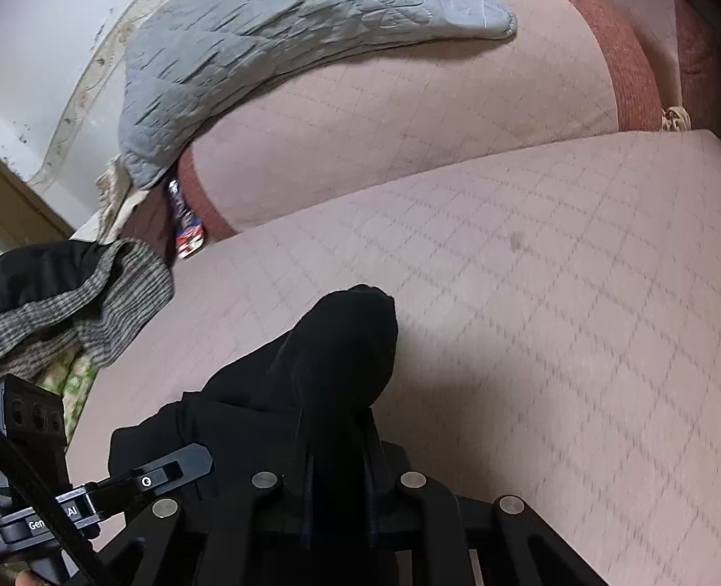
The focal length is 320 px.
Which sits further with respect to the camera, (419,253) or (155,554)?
(419,253)

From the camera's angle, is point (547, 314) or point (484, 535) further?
point (547, 314)

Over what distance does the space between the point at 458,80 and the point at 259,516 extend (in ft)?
1.379

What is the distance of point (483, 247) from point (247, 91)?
398mm

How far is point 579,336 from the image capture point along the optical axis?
17.2 cm

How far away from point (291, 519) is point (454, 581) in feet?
0.128

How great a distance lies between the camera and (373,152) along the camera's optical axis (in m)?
0.401

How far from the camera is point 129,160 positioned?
18.50 inches

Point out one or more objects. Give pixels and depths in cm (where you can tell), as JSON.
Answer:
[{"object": "red-and-white packet", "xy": [187, 233], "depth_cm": 57.1}, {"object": "pants", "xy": [337, 349], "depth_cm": 11.0}, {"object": "grey quilted blanket", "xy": [258, 38]}, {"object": "grey-and-black checked garment", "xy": [58, 307], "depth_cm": 41.2}]

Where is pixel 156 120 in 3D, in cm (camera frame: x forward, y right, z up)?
(40.7, -32.9, 30.5)

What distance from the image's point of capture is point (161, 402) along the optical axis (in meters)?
0.321

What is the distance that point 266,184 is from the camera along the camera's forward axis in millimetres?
467

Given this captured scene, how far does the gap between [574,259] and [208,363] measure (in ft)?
1.206

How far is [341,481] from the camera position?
83mm

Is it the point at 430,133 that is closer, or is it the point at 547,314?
the point at 547,314

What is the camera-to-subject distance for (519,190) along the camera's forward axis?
0.931ft

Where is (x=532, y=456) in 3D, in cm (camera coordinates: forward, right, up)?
(14.4, 9.8, -8.6)

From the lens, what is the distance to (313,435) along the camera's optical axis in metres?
0.088
